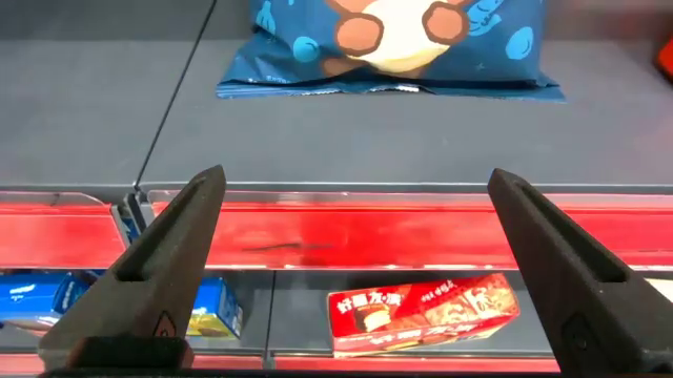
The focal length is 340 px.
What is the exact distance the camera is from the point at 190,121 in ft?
0.66

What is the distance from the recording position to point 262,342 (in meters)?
0.52

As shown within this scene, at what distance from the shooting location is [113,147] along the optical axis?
0.19 metres

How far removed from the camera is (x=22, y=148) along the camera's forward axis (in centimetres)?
18.9

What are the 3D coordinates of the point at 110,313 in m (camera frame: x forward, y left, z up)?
(0.066, 0.044, -0.025)

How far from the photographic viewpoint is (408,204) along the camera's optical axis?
16.8 cm

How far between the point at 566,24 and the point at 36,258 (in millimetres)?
394

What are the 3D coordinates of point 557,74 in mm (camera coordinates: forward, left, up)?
(228, -149, 77)

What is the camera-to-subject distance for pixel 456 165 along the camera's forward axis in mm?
177

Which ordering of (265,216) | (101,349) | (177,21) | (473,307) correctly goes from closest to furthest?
(101,349) → (265,216) → (177,21) → (473,307)

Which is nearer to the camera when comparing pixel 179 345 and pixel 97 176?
pixel 179 345

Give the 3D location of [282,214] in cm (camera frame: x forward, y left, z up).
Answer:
(17.0, 2.6, -1.3)

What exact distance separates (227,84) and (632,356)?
8.36 inches

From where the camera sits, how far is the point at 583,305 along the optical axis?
7.5 cm

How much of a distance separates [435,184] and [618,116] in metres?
0.13

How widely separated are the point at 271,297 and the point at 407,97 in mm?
439

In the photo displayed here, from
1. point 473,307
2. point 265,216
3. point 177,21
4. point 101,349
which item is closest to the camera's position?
point 101,349

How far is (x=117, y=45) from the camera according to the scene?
0.24m

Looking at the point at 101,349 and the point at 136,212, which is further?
the point at 136,212

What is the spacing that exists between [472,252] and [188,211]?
5.75 inches

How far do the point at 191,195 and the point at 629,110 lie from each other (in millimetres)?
246

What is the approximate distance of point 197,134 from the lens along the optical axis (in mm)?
194

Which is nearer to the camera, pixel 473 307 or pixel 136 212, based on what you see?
pixel 136 212
